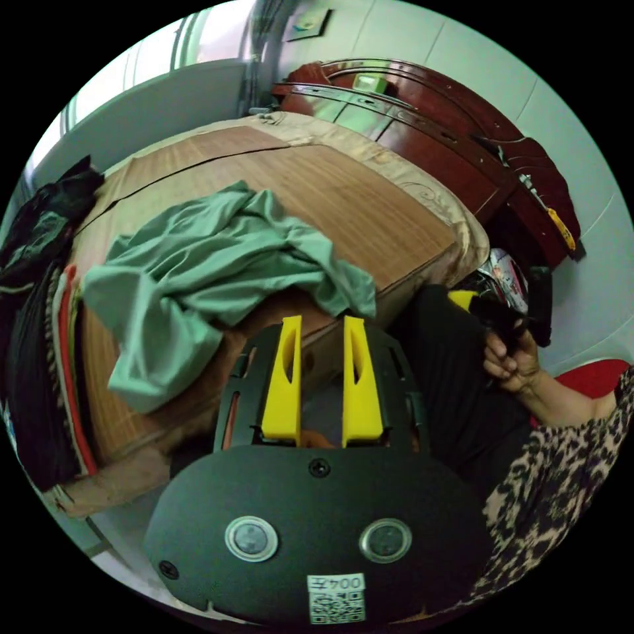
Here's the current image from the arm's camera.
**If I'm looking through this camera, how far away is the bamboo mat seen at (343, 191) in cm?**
about 49.2 centimetres

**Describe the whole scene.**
A bed with a brown mat and a dark red wooden headboard stands in a pale-walled room near a window. Crumpled green fabric lies on the mat, with dark clothes piled at the left edge. A person in a leopard-print top sits on the right, and a black gripper with yellow jaws fills the foreground.

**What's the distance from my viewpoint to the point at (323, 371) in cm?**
about 33.4 centimetres

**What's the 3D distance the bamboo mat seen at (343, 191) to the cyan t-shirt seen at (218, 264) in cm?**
about 45.8 centimetres

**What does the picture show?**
A fisheye view from a gripper with yellow jaws shows a bedroom where a crumpled piece of fabric lies on a bed beside a person.

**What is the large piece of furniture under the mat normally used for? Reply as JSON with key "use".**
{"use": "sleeping"}

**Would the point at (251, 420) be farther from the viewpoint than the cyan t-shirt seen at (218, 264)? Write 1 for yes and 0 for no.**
0

